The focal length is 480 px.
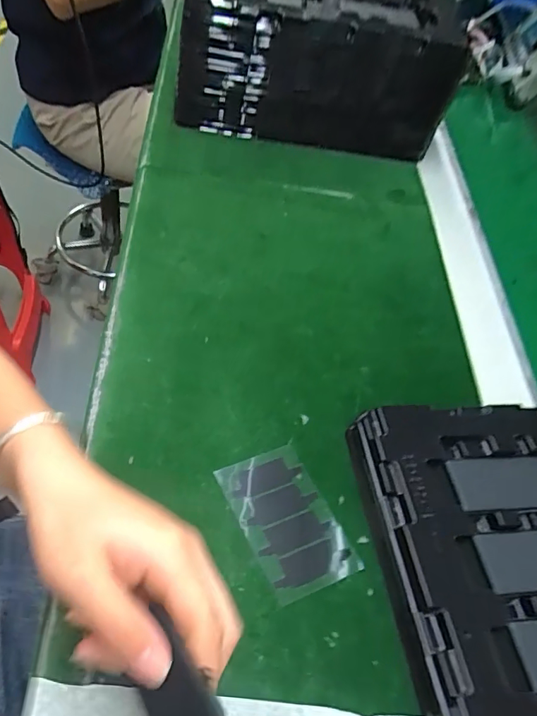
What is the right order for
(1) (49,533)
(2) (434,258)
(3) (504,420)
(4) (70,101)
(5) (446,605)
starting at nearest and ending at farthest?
(1) (49,533), (5) (446,605), (3) (504,420), (2) (434,258), (4) (70,101)

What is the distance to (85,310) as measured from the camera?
1.366 metres

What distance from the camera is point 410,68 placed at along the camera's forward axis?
56.3cm

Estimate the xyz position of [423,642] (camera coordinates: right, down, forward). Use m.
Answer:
(0.083, 0.158, 0.259)

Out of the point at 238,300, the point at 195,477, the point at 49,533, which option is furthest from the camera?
the point at 238,300

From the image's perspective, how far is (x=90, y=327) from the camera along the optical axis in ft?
4.453

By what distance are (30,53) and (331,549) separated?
1.076 meters

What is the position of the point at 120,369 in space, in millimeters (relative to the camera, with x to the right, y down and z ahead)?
(-114, 11, 355)

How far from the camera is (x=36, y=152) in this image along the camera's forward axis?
1.111 meters

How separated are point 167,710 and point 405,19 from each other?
0.663 meters

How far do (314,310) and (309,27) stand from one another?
0.944ft

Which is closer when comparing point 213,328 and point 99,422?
point 99,422

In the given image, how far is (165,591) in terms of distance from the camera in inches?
7.13

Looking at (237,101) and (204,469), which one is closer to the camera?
(204,469)

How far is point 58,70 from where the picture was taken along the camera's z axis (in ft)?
3.144

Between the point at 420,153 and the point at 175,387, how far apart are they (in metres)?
0.426

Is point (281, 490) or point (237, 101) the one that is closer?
point (281, 490)

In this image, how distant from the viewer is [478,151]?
32.66 inches

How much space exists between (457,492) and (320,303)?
0.199 meters

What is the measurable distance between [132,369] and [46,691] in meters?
0.219

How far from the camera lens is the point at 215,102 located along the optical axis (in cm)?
58.1

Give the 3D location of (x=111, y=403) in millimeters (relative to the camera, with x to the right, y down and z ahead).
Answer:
(-116, 35, 336)

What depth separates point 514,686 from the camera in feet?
0.814
